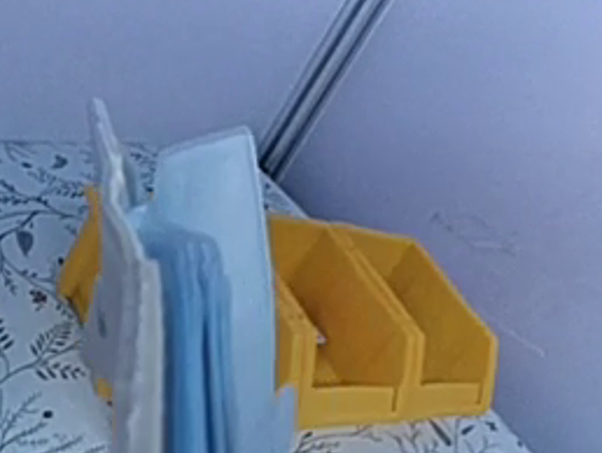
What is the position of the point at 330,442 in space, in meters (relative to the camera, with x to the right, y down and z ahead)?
(0.023, 0.160, 0.576)

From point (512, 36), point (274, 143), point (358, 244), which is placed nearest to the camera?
point (358, 244)

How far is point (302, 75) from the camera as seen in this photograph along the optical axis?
92.0 cm

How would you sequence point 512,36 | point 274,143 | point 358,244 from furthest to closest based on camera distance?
point 274,143 > point 512,36 > point 358,244

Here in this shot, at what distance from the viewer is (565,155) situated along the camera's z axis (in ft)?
2.515

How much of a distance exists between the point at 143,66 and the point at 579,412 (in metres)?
0.550

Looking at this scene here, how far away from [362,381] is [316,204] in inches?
14.21

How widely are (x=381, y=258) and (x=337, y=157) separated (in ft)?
0.712

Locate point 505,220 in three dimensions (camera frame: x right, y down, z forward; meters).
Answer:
(0.212, -0.008, 0.810)

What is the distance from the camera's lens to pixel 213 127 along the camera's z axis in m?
0.873

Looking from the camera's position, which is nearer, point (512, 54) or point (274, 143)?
point (512, 54)

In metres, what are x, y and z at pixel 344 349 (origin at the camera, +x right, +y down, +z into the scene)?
(0.036, 0.099, 0.644)

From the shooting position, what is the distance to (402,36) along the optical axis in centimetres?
86.7

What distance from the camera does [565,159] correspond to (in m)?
0.767

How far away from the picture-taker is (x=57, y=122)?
0.703 meters

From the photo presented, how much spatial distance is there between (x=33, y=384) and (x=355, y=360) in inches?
10.61

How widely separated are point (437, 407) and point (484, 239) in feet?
0.797

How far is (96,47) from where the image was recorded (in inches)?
26.69

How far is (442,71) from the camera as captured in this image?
0.842 metres

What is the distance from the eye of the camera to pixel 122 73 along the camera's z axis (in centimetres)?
72.1

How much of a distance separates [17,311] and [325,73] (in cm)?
51.3

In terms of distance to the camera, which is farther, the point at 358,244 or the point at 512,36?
the point at 512,36

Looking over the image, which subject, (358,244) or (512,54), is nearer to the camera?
(358,244)
